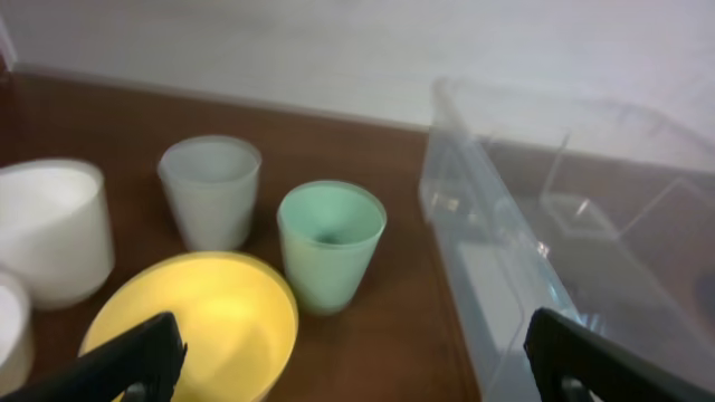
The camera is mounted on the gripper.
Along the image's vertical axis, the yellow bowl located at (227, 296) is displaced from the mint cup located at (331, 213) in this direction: down.
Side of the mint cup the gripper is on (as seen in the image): right
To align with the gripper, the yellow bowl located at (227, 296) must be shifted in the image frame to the right.
